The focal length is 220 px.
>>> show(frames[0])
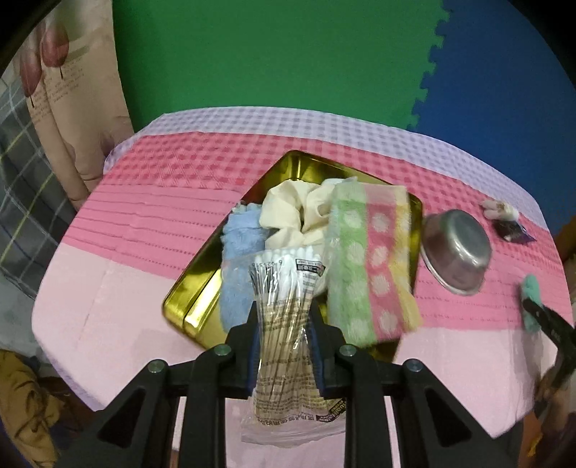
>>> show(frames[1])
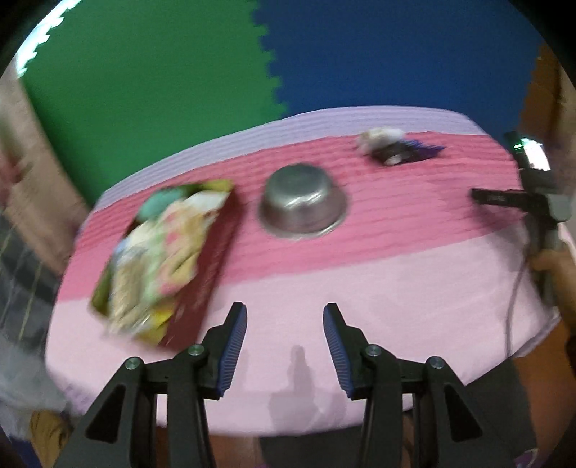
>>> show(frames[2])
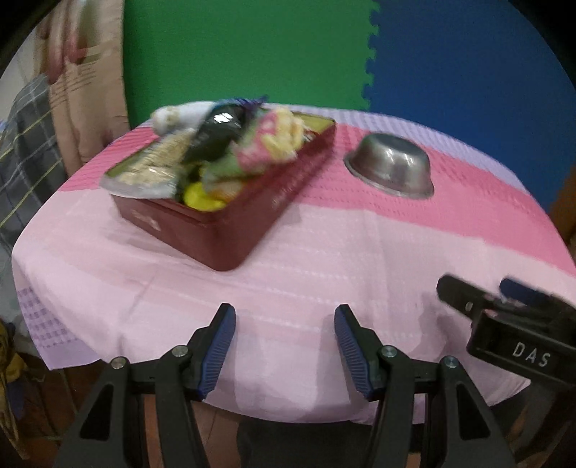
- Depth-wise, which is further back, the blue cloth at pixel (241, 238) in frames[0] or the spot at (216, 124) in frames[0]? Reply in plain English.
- The spot at (216, 124) in frames[0] is more distant.
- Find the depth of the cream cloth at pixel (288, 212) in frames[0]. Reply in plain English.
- 0.180 m from the camera.
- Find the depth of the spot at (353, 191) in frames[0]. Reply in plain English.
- That's 0.158 m.
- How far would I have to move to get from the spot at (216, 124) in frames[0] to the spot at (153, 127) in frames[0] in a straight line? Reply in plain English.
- I'd say 0.177 m.
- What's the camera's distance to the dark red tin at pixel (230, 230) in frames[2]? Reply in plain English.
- 0.126 m from the camera.
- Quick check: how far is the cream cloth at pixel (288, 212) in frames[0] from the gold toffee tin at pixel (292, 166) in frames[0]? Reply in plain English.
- Approximately 0.111 m.
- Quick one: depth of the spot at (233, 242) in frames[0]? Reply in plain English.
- Maybe 0.183 m.
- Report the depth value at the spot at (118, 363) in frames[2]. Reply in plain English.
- Close to 0.058 m.
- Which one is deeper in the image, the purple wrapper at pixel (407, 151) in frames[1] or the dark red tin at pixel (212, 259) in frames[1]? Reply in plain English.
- Looks like the purple wrapper.
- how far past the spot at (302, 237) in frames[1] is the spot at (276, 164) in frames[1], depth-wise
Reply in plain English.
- My estimate is 0.114 m.
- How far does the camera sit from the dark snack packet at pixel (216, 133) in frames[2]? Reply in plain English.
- That's 0.126 m.
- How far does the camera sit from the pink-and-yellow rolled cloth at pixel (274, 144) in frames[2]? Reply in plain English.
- Its depth is about 0.133 m.
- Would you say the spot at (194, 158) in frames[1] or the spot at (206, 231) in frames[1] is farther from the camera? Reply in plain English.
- The spot at (194, 158) in frames[1] is deeper.
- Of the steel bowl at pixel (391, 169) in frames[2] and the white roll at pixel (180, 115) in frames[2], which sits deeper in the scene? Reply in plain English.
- The steel bowl.
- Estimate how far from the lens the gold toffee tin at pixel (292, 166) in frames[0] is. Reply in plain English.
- Looks like 0.264 m.
